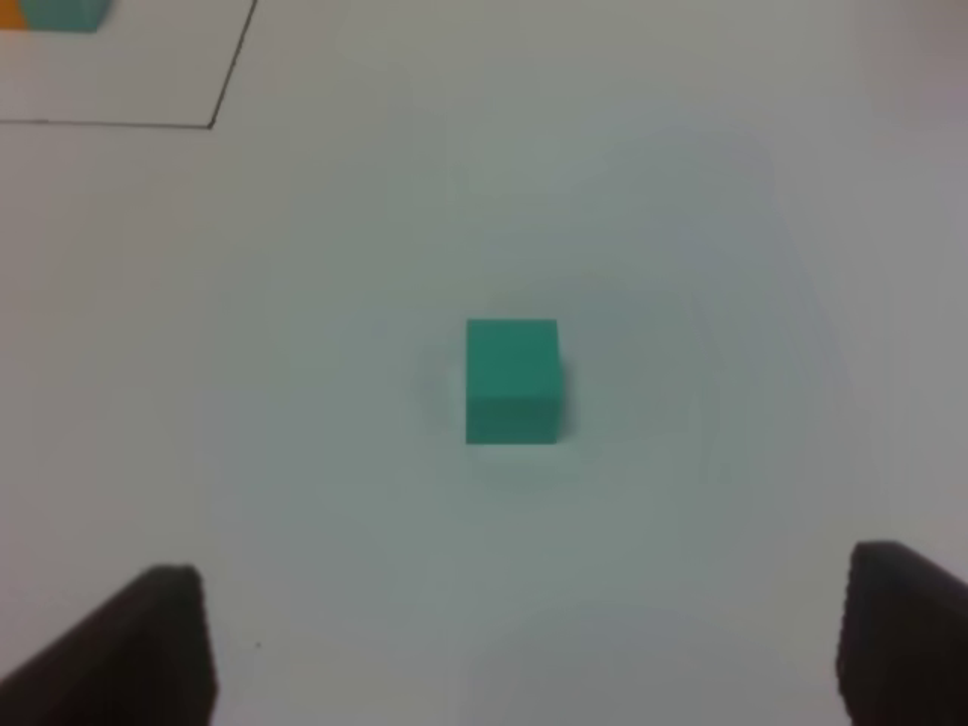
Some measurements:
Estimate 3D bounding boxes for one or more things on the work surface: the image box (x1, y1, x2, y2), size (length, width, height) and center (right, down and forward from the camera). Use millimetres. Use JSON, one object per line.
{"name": "green cube", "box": [466, 319, 564, 445], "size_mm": [43, 40, 35], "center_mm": [12, 10, 405]}

